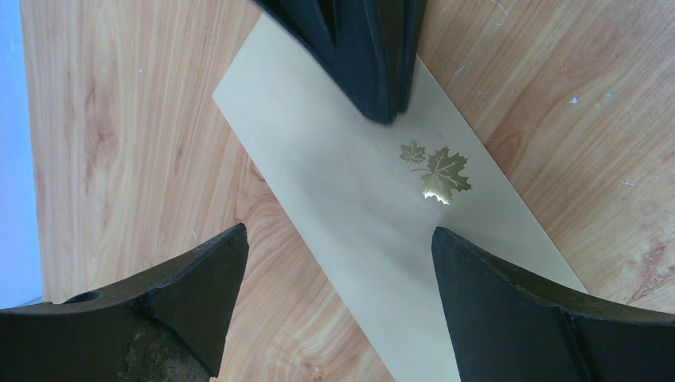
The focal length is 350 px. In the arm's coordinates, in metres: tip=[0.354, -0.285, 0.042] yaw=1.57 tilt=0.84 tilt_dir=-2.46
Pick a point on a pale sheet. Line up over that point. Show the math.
Pale sheet: at (345, 186)
Spot straight below the gripper: (371, 218)
Error right in the picture ≈ -0.015 m
Error up in the picture ≈ 0.014 m
Picture right, in the arm's axes = (cos(yaw), sin(yaw)) = (cos(1.57), sin(1.57)) = (0.001, 1.000)
Picture up, in the arm's axes = (-sin(yaw), cos(yaw)) = (-1.000, 0.001)
Move = error right * picture right + error up * picture up = -0.015 * (0.001, 1.000) + 0.014 * (-1.000, 0.001) = (-0.014, -0.015) m
Target = tip + move = (0.354, -0.285) + (-0.014, -0.015) = (0.340, -0.300) m
Distance to move = sqrt((-0.014)^2 + (-0.015)^2) = 0.021 m
Lined up to begin with (within 0.02 m)? 0.021 >= 0.02, so no
